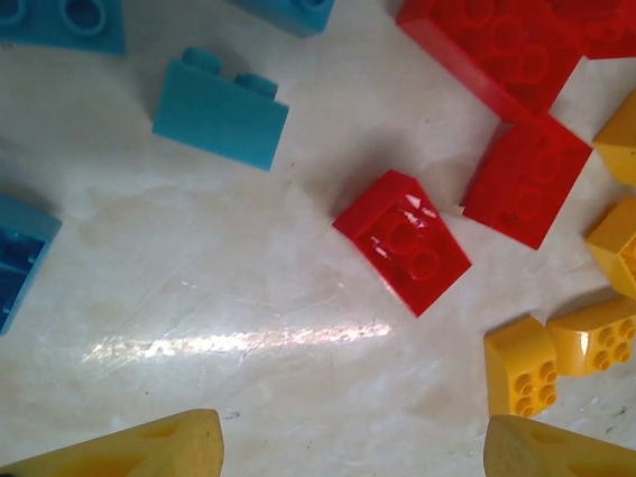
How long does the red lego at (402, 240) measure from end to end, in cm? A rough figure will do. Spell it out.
Five centimetres
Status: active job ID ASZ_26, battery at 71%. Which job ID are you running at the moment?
The active job ID is ASZ_26.
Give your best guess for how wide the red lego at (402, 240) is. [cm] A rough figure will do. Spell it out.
Three centimetres
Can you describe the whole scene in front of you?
I'm looking at a pale, shiny, marked surface with toy building bricks scattered on it. Blue and teal bricks are on the left and along the top, red ones are in the middle and upper right, and yellow ones are on the right. The two yellow fingers of my gripper show at the bottom corners.
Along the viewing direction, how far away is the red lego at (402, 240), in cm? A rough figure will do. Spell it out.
Sixteen centimetres
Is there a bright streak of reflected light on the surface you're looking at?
Yes, a bright streak of light reflects off the surface.
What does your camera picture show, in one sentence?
It shows blue, red and yellow toy building bricks spread over a pale, glossy surface, with my gripper's yellow fingers at the lower edge.
